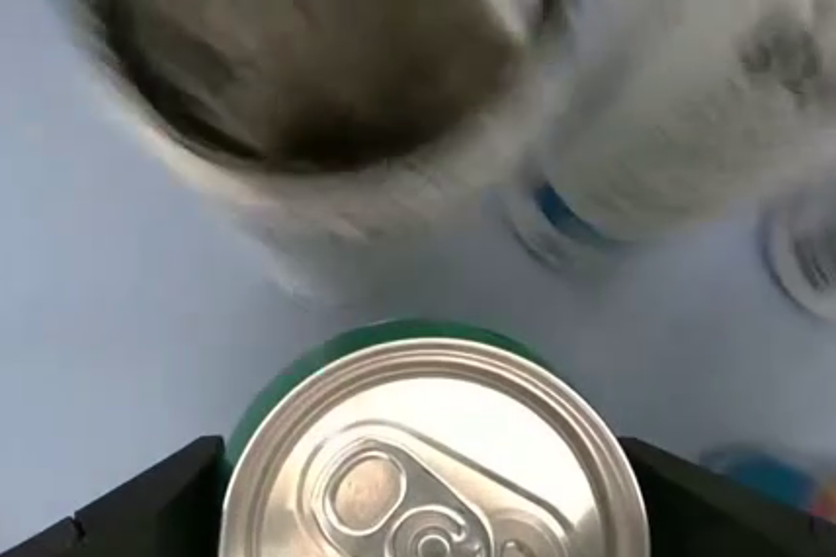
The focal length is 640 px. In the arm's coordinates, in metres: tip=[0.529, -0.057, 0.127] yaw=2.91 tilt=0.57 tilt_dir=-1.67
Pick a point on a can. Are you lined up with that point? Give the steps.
Can: at (436, 550)
Spot straight below the gripper: (420, 467)
Error right in the picture ≈ 0.002 m
Error up in the picture ≈ -0.013 m
Picture right, in the arm's axes = (cos(yaw), sin(yaw)) = (cos(2.91), sin(2.91)) = (-0.973, 0.230)
Picture up, in the arm's axes = (-sin(yaw), cos(yaw)) = (-0.230, -0.973)
Move = error right × picture right + error up × picture up = 0.002 × (-0.973, 0.230) + (-0.013) × (-0.230, -0.973) = (0.001, 0.013) m
Target = tip + move = (0.529, -0.057) + (0.001, 0.013) = (0.530, -0.044) m
Length of the move = √(0.001² + 0.013²) = 0.013 m
Lined up (within 0.02 m)? 0.013 < 0.02, so yes
